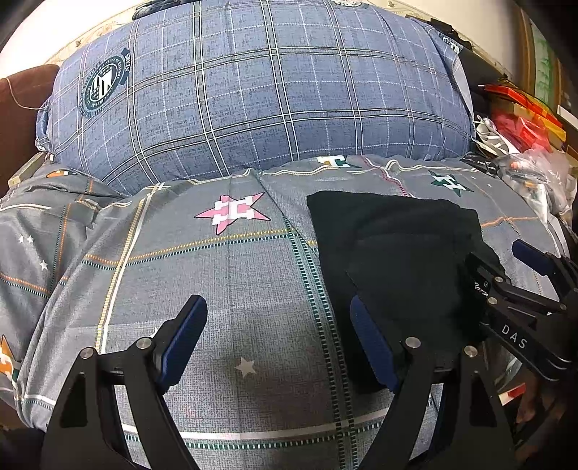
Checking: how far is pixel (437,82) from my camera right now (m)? 0.394 metres.
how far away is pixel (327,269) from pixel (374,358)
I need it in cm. 11.0 centimetres.
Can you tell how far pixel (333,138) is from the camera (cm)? 43.8 centimetres.
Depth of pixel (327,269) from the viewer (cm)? 18.3 centimetres.
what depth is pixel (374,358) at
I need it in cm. 7.6 centimetres.
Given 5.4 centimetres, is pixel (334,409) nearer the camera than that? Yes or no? No.
